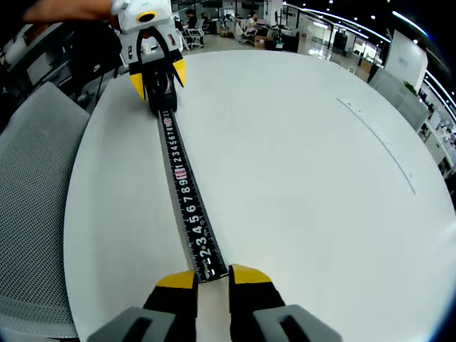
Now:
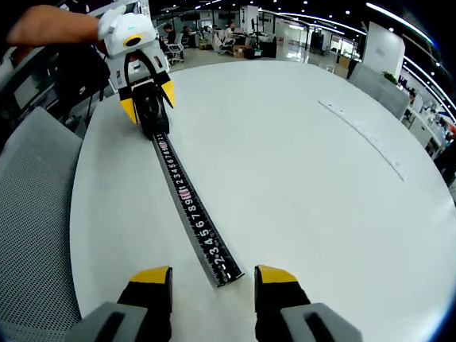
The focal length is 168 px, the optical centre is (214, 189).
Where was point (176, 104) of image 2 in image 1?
[187, 84]
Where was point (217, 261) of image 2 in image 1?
[202, 253]
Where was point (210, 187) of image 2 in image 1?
[211, 172]
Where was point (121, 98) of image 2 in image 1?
[131, 72]
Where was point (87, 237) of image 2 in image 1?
[81, 212]
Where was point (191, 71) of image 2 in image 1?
[208, 54]
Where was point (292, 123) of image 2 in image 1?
[307, 116]
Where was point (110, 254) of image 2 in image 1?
[100, 232]
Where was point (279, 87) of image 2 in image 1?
[297, 79]
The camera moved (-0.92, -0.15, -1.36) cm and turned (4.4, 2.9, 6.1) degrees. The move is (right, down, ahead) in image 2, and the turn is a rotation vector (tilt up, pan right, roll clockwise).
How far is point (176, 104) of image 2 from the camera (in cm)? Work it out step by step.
Same point in image 1: (187, 84)
Lens distortion: too large to triangulate
Depth by eye ≈ 33.4 cm
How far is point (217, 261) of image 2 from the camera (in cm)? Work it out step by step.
Same point in image 1: (202, 253)
Lens distortion: too large to triangulate
Depth by eye ≈ 13.7 cm
